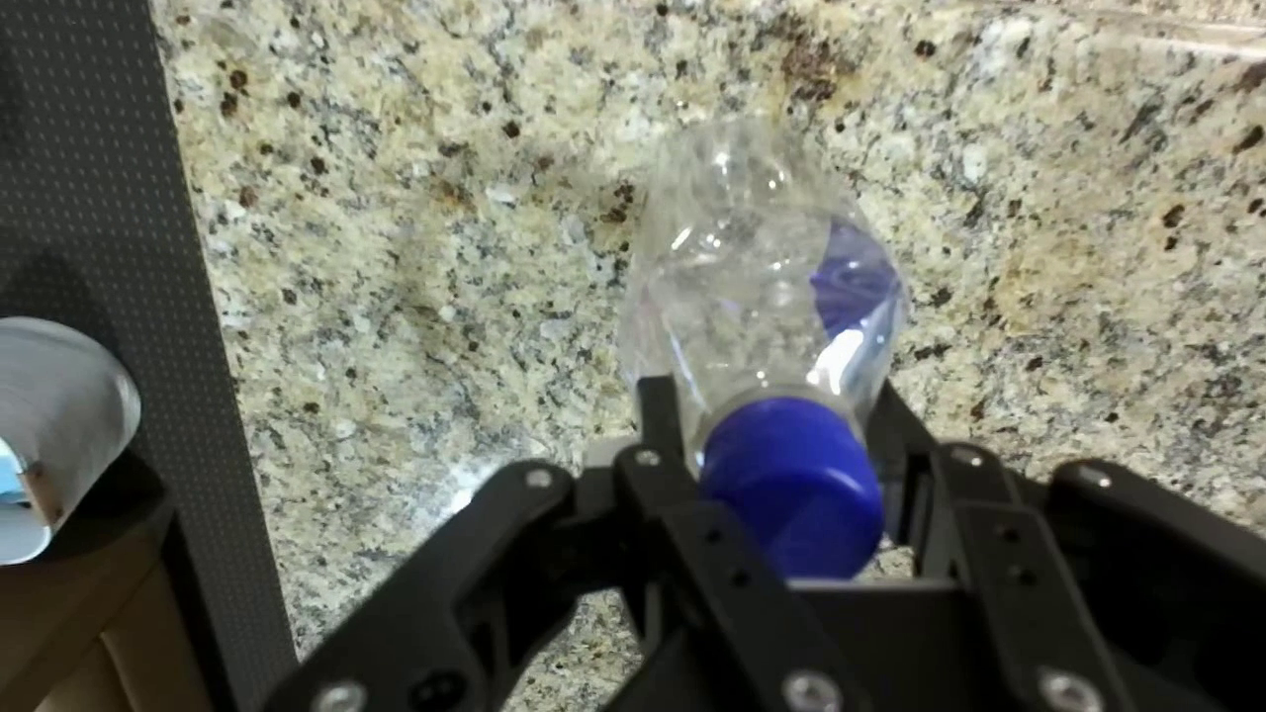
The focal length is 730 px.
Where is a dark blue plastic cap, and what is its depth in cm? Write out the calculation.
Pixel: (788, 471)
Edges: (733, 412), (869, 558)
Apparent size = √((869 - 733)² + (558 - 412)²) = 200 px
Real size ≈ 3.4 cm
Distance from the camera = focal length · real size / apparent size = 730 · 3.4 / 200 = 12.4 cm
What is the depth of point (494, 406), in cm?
34.2
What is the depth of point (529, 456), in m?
0.36
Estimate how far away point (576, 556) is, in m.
0.12
